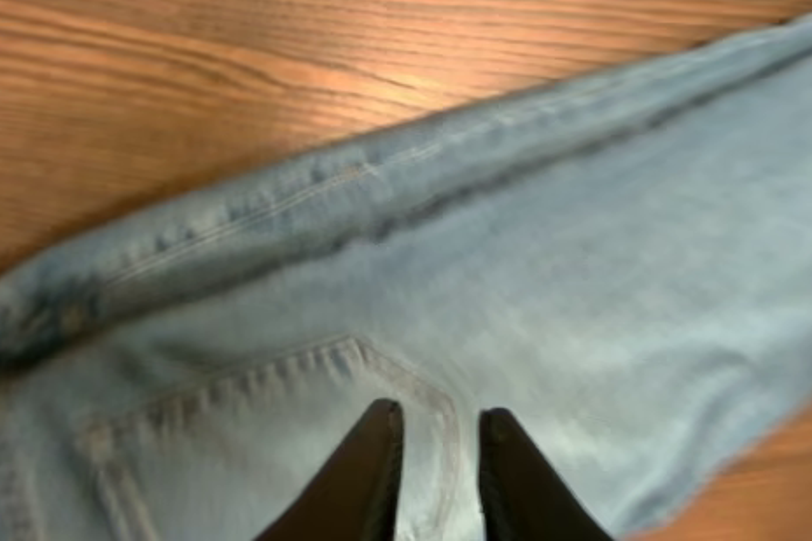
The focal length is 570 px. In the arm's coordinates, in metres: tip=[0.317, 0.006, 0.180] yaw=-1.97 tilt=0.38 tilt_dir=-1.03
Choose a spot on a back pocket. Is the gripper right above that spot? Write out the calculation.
Back pocket: at (207, 454)
Spot straight below the gripper: (352, 240)
Offset right in the picture: about -0.071 m
Offset up in the picture: about -0.099 m
Picture right, in the arm's axes = (cos(yaw), sin(yaw)) = (cos(-1.97), sin(-1.97)) = (-0.389, -0.921)
Picture up, in the arm's axes = (-sin(yaw), cos(yaw)) = (0.921, -0.389)
Move = offset right * picture right + offset up * picture up = -0.071 * (-0.389, -0.921) + (-0.099) * (0.921, -0.389) = (-0.064, 0.104) m
Target = tip + move = (0.317, 0.006) + (-0.064, 0.104) = (0.253, 0.110) m
Length of the move = sqrt((-0.064)^2 + 0.104^2) = 0.122 m
Lined up (within 0.02 m)? 0.122 >= 0.02, so no
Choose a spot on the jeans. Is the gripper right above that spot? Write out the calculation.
Jeans: at (615, 252)
Spot straight below the gripper: (352, 240)
Offset right in the picture: about 0.140 m
Offset up in the picture: about -0.011 m
Picture right, in the arm's axes = (cos(yaw), sin(yaw)) = (cos(-1.97), sin(-1.97)) = (-0.389, -0.921)
Picture up, in the arm's axes = (-sin(yaw), cos(yaw)) = (0.921, -0.389)
Move = offset right * picture right + offset up * picture up = 0.140 * (-0.389, -0.921) + (-0.011) * (0.921, -0.389) = (-0.065, -0.125) m
Target = tip + move = (0.317, 0.006) + (-0.065, -0.125) = (0.252, -0.119) m
Length of the move = sqrt((-0.065)^2 + (-0.125)^2) = 0.141 m
Lined up (within 0.02 m)? 0.141 >= 0.02, so no
